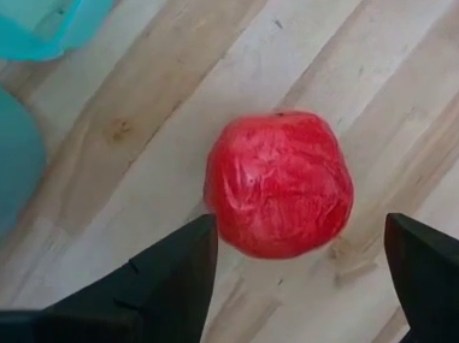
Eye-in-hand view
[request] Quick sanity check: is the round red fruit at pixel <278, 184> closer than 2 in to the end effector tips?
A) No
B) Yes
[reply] A) No
